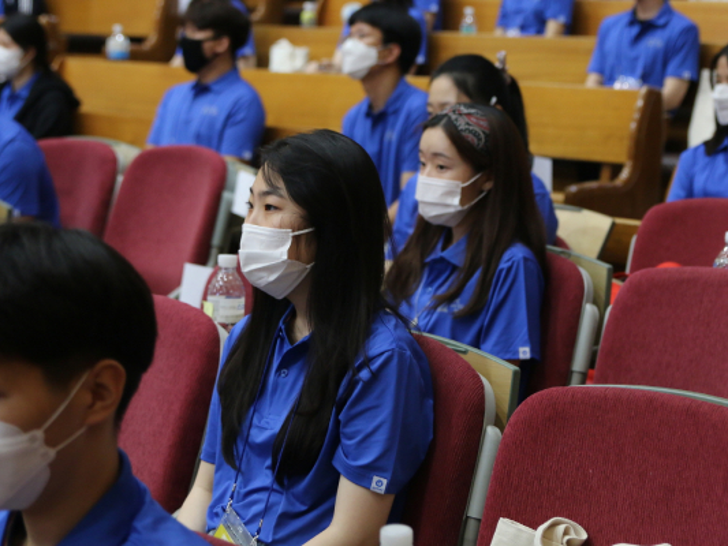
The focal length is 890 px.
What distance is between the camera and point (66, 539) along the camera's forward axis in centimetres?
90

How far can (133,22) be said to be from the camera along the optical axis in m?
6.73

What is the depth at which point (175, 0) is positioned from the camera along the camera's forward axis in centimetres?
653

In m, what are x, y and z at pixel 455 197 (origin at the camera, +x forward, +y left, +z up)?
(2.26, -0.23, 0.19)

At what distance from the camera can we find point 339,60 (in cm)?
501

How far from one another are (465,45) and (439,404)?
13.3 ft

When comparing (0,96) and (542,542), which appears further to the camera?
(0,96)

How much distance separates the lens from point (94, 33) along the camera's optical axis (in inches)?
272

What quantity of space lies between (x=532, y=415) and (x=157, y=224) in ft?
7.22

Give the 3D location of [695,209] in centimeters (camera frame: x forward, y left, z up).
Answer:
(262, -97, 19)

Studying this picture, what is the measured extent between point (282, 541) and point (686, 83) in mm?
3850

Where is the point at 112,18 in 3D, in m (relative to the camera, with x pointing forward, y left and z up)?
(6.81, 1.94, 1.96)

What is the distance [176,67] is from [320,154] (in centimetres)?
402

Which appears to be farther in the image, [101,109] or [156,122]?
[101,109]

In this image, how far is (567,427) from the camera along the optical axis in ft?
4.43

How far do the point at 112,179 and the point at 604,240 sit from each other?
6.25 feet

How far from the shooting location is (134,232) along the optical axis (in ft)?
10.8

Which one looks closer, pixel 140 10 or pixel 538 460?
pixel 538 460

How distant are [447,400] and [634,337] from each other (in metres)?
0.66

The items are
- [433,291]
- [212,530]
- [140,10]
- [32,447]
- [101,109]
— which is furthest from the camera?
[140,10]

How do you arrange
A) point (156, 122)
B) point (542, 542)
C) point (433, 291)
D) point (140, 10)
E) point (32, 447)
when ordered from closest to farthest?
point (32, 447) < point (542, 542) < point (433, 291) < point (156, 122) < point (140, 10)

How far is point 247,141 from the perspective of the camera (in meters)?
4.21

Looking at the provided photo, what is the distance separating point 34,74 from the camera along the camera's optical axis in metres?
4.70
